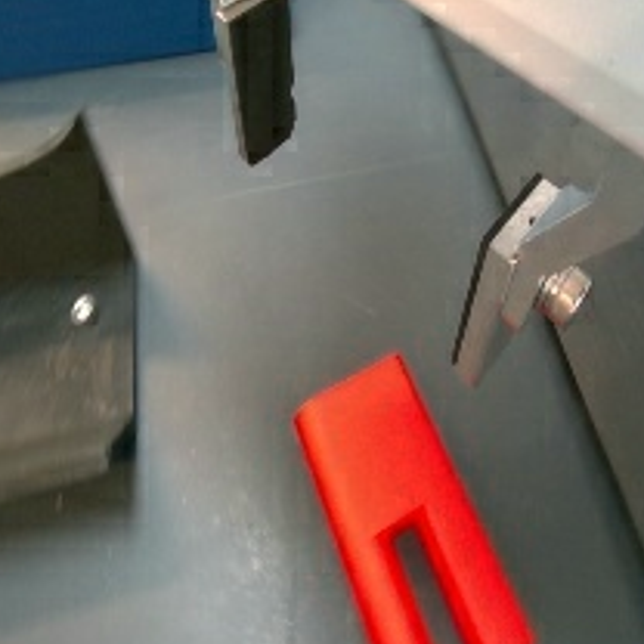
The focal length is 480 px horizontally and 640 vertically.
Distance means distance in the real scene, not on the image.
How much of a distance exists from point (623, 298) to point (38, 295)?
0.281 meters

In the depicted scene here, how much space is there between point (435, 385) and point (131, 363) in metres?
0.144

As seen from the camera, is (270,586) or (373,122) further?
(373,122)

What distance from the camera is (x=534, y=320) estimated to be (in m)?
0.246

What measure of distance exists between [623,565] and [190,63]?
334mm

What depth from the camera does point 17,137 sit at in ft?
1.004

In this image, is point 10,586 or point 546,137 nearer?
point 10,586

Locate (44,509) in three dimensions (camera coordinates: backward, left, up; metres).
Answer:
(-0.209, 0.118, -0.060)

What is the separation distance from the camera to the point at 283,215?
27.7cm

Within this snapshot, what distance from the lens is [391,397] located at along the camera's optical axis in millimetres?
207

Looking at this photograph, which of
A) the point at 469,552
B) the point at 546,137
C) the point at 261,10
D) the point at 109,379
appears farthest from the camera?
the point at 546,137

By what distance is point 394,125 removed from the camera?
31.0 centimetres

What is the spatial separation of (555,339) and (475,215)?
7.1 centimetres

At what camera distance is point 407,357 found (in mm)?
238

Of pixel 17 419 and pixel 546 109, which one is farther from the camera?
pixel 546 109

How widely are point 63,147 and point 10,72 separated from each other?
0.169 meters

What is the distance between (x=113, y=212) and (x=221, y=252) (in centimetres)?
5.6

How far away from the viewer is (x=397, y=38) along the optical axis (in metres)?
0.349

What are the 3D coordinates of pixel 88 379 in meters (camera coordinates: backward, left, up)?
(-0.226, 0.108, -0.020)

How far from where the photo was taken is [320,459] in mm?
198

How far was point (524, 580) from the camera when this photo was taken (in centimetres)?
19.4

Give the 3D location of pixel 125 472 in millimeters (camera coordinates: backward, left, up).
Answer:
(-215, 87, -50)

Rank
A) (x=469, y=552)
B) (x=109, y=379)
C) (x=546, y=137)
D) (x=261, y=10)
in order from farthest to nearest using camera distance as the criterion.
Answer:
(x=546, y=137)
(x=109, y=379)
(x=469, y=552)
(x=261, y=10)
